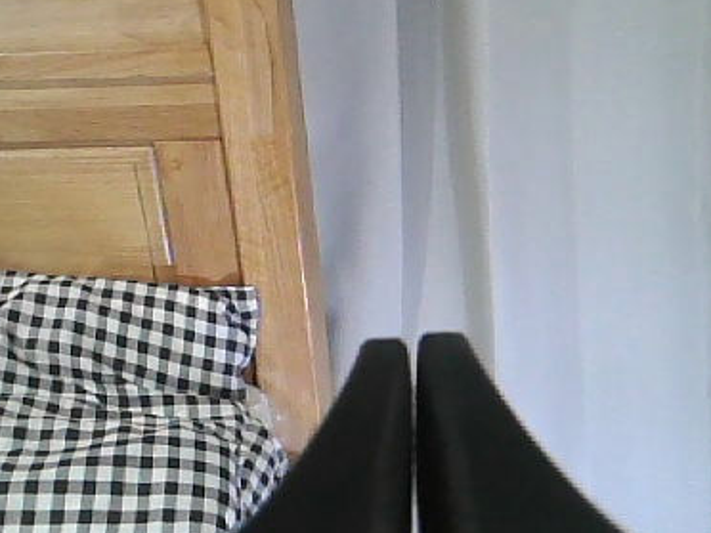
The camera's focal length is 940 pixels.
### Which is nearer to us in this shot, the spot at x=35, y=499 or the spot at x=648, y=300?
the spot at x=35, y=499

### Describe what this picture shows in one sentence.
A gripper's two dark fingers point toward the corner of a bed, where a wooden headboard and checked bedding sit beside a pale hanging curtain.

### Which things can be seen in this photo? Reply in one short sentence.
A wooden headboard, black-and-white checked bedding, a pale curtain and dark gripper fingers are in view.

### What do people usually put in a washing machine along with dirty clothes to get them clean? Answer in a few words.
Laundry detergent

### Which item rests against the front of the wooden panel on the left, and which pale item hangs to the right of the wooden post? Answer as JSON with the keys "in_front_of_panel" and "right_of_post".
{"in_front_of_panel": "checked bedding", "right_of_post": "curtain"}

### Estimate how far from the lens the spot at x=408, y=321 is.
107.4cm

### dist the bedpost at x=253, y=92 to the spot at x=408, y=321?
38.6cm

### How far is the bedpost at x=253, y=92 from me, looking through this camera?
78.1cm

